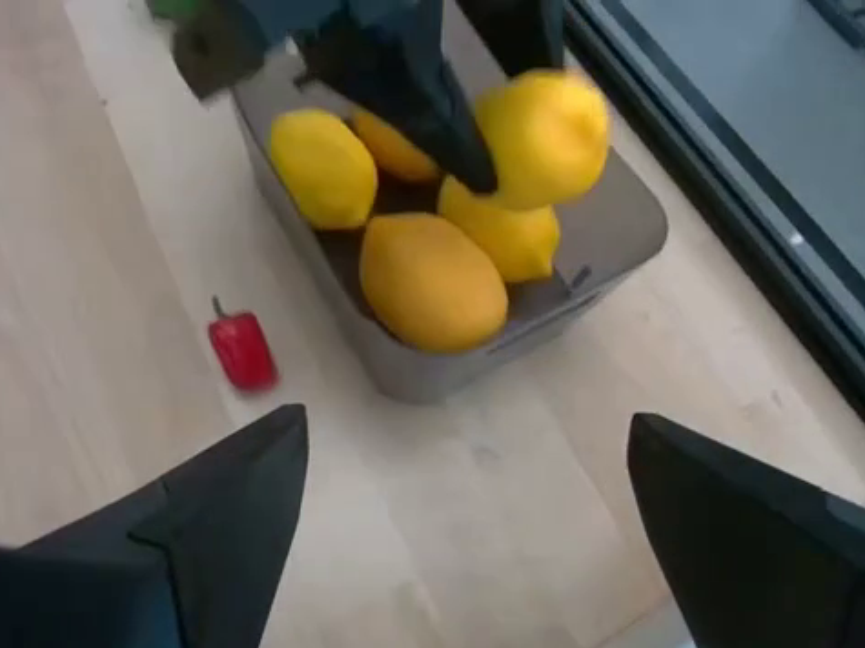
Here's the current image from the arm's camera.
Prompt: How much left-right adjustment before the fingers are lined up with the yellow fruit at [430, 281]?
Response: Left 7 mm

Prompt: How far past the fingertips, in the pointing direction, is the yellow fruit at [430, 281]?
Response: 145 mm

